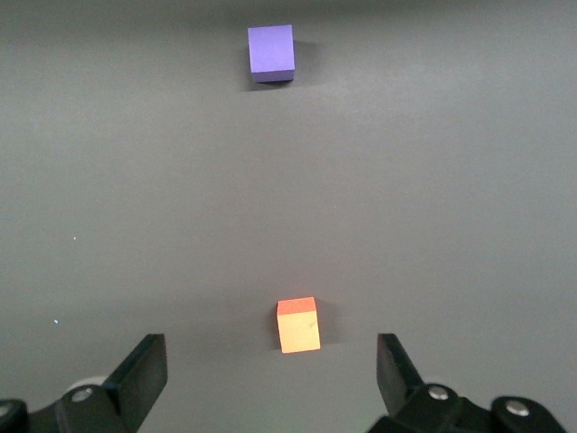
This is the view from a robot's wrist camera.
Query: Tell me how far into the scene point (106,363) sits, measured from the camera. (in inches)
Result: Its depth is about 24.6 in.
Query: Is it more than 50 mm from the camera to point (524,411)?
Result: yes
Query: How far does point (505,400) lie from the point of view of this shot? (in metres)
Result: That's 0.103 m.
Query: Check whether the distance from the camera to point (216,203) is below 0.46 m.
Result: no
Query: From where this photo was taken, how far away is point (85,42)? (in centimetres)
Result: Its depth is about 55.4 cm.
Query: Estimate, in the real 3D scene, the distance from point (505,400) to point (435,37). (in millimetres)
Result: Estimated: 583 mm.
